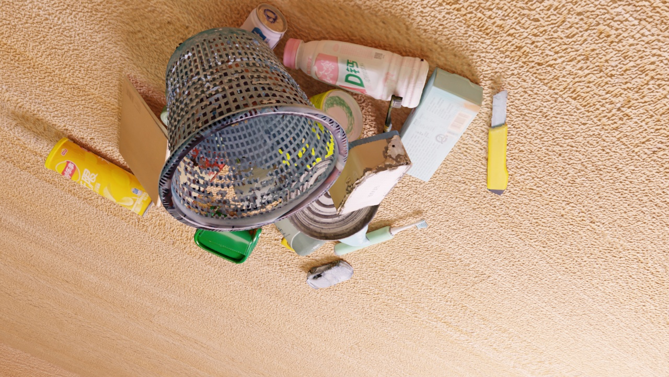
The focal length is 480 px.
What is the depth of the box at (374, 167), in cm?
73.6
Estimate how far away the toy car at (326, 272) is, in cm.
109.4
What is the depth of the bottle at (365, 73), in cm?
66.5
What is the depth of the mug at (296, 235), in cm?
89.9
